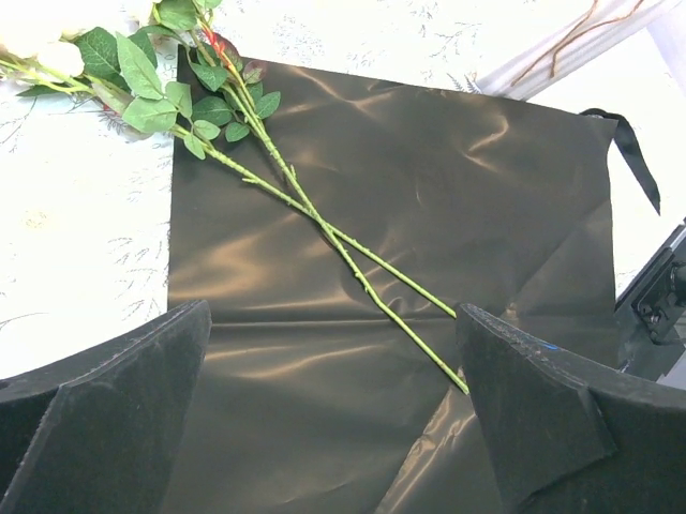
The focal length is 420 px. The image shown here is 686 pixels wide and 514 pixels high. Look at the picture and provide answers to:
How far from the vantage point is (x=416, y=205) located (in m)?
0.471

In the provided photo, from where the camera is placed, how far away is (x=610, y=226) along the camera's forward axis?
580 millimetres

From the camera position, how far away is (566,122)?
0.548m

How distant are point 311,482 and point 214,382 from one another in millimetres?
133

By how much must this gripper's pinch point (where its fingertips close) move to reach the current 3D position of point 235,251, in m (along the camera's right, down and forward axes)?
(-0.092, -0.027, 0.245)

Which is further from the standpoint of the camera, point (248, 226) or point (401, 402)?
point (401, 402)

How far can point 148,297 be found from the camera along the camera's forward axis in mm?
366

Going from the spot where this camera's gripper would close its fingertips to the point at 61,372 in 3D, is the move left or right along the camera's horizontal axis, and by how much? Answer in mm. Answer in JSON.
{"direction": "left", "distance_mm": 53}

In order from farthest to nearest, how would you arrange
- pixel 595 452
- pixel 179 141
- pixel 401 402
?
pixel 401 402 → pixel 179 141 → pixel 595 452

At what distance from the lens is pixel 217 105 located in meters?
0.398

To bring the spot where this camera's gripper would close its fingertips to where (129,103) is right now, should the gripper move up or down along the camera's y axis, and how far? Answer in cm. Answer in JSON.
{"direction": "up", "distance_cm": 14.5}

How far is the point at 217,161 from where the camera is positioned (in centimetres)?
39.8

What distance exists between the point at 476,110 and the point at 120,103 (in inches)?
15.59

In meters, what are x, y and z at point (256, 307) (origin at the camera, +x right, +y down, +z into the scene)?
(-0.073, 0.044, 0.396)

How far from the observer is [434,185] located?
0.482 metres

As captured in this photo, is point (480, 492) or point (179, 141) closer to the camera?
point (179, 141)

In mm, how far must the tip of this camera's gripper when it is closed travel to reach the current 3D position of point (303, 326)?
266

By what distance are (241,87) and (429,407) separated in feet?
1.231

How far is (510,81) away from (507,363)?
1.550 ft

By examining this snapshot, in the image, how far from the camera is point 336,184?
1.438 ft

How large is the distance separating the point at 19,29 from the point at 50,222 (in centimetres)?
14.4

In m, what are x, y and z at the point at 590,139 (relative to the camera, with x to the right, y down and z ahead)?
(0.345, -0.164, 0.561)

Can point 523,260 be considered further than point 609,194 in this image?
No

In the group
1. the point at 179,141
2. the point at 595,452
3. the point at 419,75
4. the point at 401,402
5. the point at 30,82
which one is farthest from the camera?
the point at 419,75

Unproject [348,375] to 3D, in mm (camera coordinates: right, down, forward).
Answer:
(14, 114, 420)

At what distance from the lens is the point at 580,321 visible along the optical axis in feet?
1.776

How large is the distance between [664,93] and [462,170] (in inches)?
17.16
